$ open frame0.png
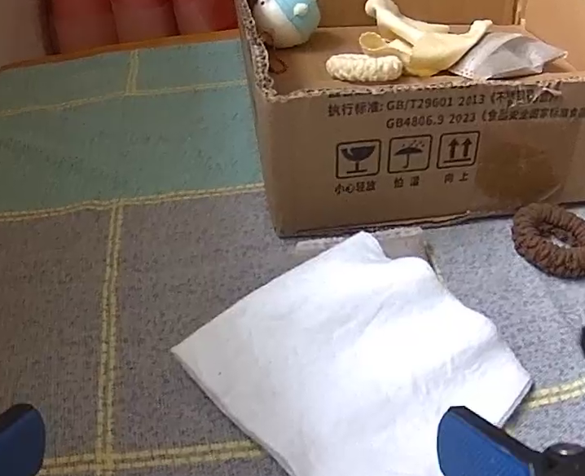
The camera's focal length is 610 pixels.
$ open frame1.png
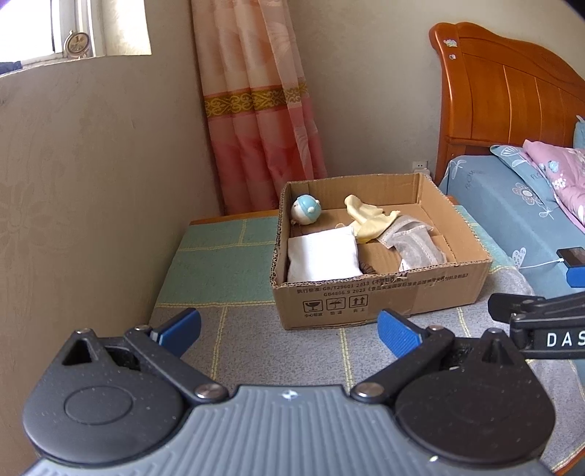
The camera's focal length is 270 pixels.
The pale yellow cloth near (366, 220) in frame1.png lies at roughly 41cm from the camera.
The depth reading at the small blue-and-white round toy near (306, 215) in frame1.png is 43cm.
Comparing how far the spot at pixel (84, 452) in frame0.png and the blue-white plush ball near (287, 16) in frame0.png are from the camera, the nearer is the spot at pixel (84, 452) in frame0.png.
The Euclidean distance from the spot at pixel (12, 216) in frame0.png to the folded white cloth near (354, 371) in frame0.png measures 21cm.
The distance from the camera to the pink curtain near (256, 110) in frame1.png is 70cm.
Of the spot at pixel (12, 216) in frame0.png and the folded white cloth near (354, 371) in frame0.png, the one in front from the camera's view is the folded white cloth near (354, 371) in frame0.png.
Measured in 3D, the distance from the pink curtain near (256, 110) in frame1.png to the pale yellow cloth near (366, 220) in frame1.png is 49cm.
